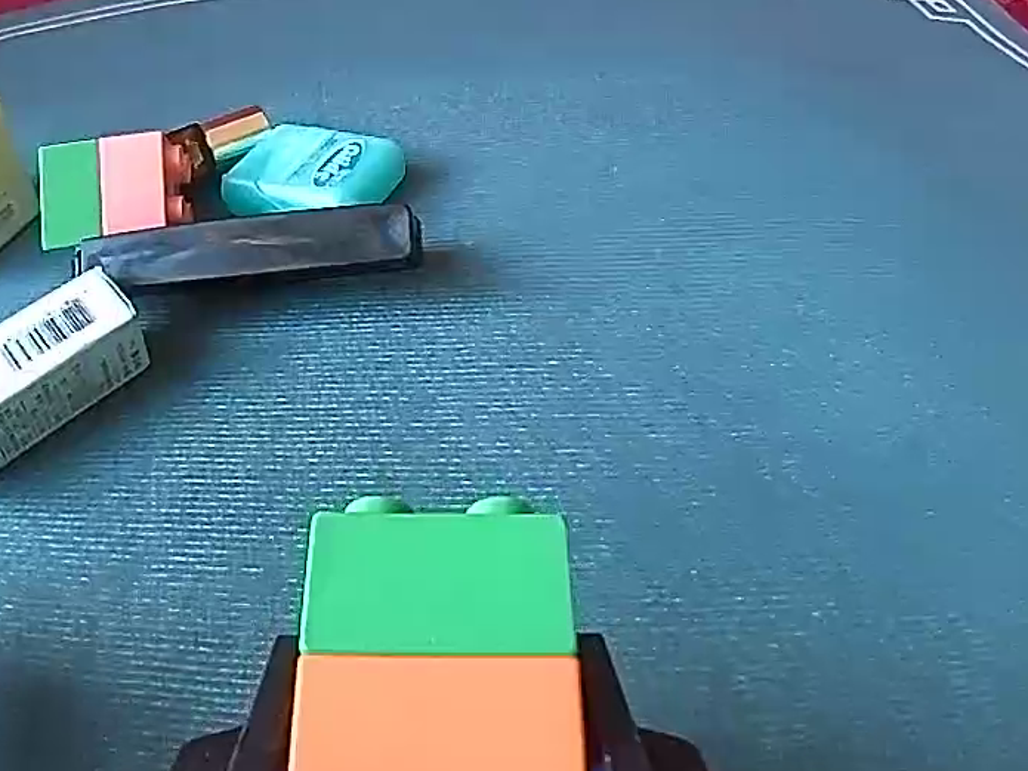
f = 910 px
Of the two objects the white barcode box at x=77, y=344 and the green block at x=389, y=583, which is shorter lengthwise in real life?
green block
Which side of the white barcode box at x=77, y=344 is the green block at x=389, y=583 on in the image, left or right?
right
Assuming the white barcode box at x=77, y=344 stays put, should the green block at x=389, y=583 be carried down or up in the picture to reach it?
up
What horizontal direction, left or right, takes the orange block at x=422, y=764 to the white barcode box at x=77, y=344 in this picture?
left
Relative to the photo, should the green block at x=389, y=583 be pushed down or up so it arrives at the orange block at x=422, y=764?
down
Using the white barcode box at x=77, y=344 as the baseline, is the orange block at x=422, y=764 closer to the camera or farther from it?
closer
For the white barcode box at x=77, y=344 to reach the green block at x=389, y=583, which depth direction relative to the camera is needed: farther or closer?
closer
